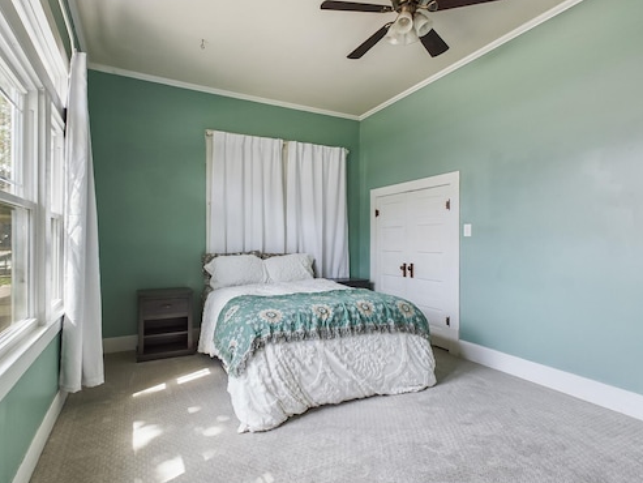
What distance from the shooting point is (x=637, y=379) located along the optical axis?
2.32 m

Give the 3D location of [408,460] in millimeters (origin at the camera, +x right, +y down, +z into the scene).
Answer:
(433, 1112, 1731)

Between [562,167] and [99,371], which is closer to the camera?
[99,371]

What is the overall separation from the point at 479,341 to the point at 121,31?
418cm

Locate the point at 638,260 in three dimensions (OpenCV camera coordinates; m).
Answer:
(2.00, 0.13, 2.33)

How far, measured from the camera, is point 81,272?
200 centimetres

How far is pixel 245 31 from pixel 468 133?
2.23 metres

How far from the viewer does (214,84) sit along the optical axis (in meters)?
3.66

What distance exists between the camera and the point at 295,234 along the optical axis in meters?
4.17

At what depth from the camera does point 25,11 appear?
1428 millimetres

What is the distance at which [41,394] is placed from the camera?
163 cm

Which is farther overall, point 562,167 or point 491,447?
point 562,167

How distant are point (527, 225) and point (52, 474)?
3.50 m

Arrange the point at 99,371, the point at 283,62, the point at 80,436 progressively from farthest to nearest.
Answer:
the point at 283,62 > the point at 99,371 > the point at 80,436

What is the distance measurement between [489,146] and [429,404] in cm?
226

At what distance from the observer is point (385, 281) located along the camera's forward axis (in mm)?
4342

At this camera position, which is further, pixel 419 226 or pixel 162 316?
pixel 419 226

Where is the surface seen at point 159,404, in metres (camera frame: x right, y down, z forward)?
(-1.12, 1.12, 2.18)

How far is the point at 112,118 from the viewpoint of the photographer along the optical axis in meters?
3.27

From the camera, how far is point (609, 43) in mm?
2477

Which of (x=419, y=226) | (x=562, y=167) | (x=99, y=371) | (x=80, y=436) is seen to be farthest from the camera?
(x=419, y=226)

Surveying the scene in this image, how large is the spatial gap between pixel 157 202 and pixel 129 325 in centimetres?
132

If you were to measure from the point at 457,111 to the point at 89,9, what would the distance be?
3307 millimetres
